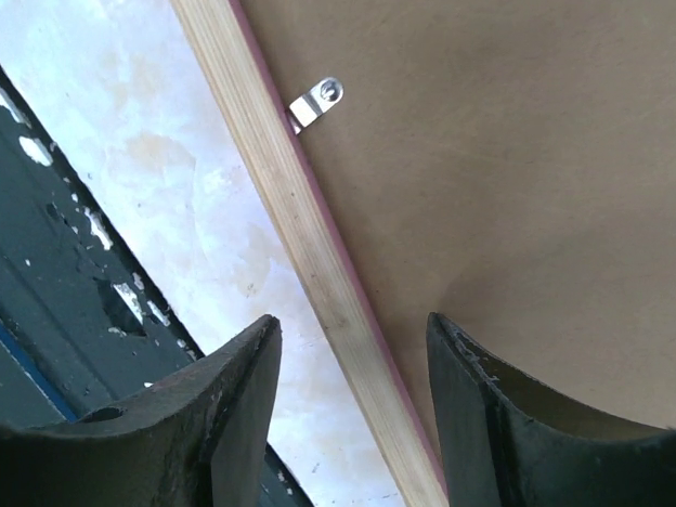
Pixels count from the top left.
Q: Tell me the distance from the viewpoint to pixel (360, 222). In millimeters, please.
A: Approximately 147 millimeters.
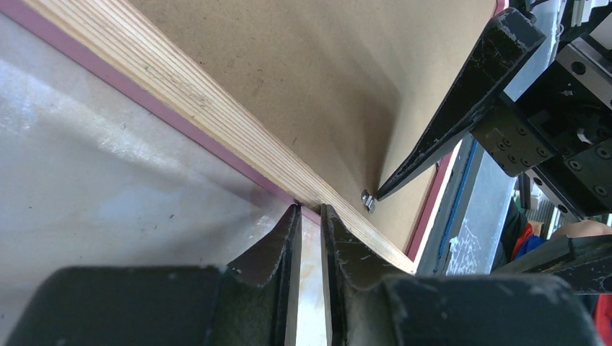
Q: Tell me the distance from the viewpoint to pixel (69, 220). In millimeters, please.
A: Approximately 89 millimeters.
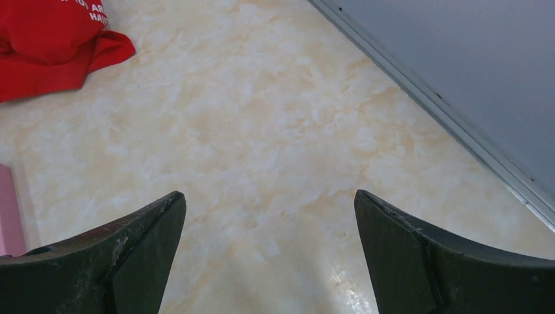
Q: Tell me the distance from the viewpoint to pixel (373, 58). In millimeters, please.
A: Approximately 335 millimeters.
